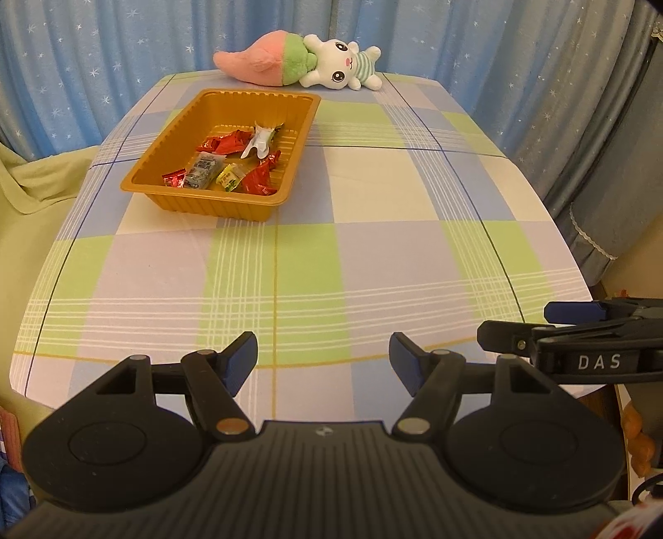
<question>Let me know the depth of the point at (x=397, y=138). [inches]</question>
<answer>That's 20.4 inches.</answer>
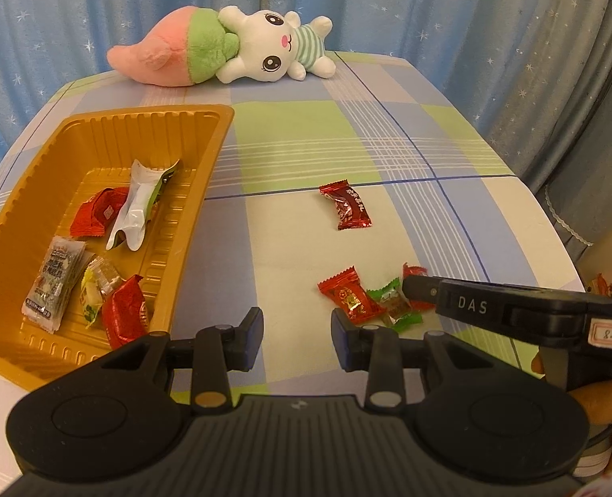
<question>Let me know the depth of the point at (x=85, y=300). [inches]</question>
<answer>That's 7.3 inches.</answer>
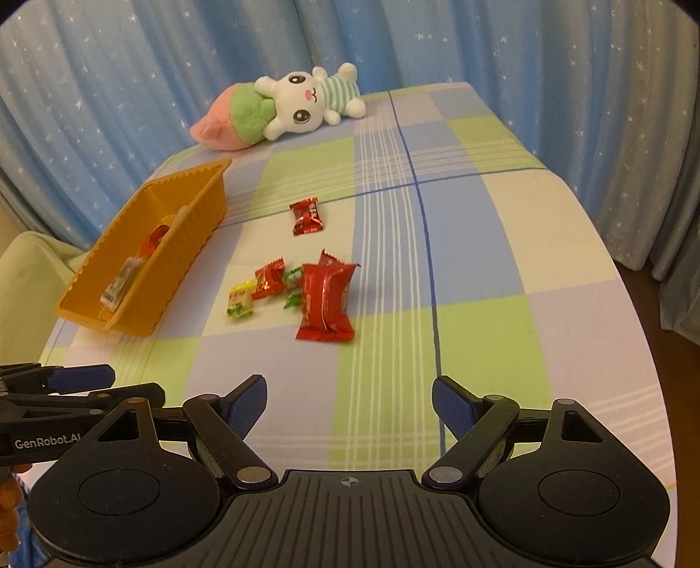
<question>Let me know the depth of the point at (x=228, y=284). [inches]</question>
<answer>That's 13.2 inches.</answer>
